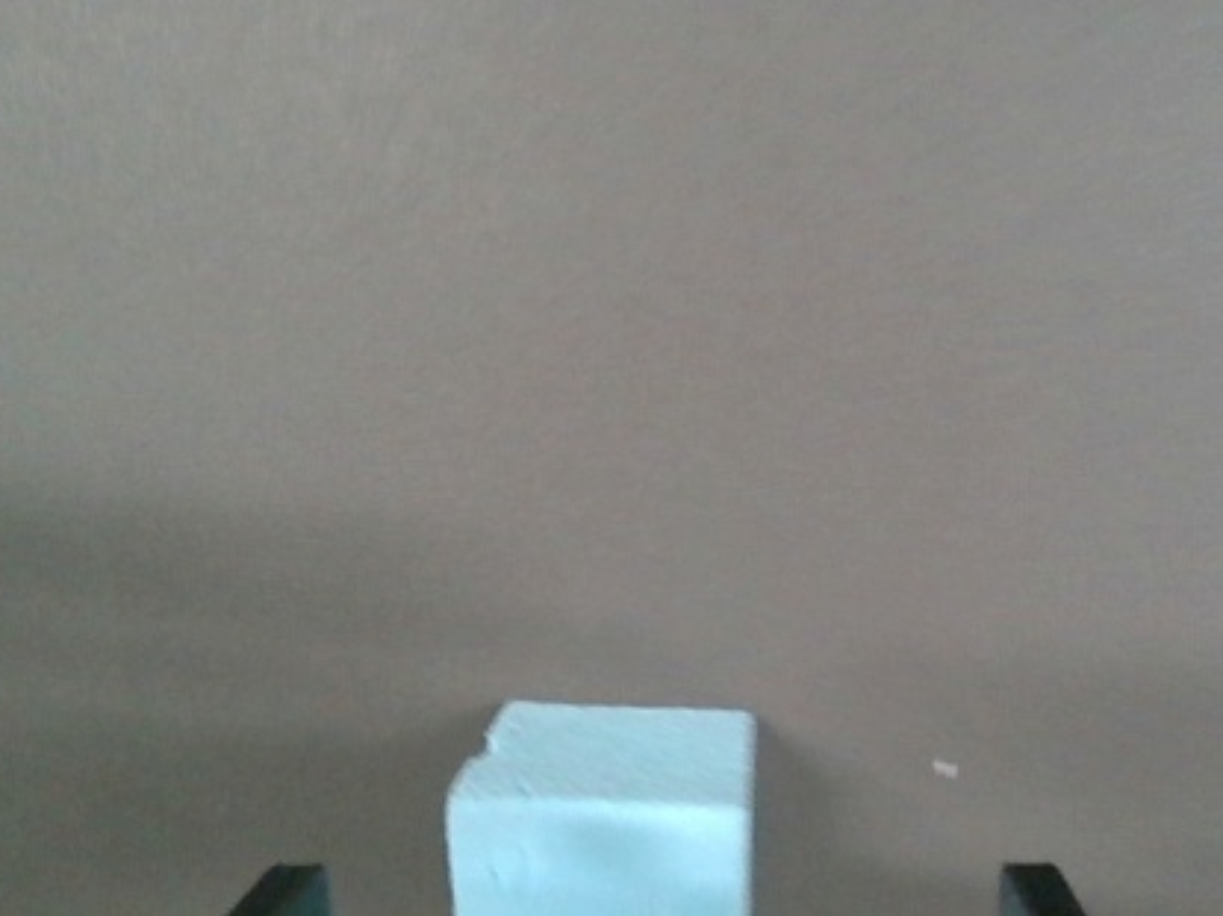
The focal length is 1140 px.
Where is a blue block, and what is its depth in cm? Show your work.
Pixel: (602, 902)
Edge pixels: (452, 899), (749, 908)
Size in the image = √((749 - 452)² + (908 - 899)²) = 297 px
Actual size ≈ 5.7 cm
Distance = focal length × actual size / size in the image = 1140 × 5.7 / 297 = 21.9 cm
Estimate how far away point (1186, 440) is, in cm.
26.4
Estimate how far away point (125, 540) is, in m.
0.271
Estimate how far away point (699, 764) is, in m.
0.239
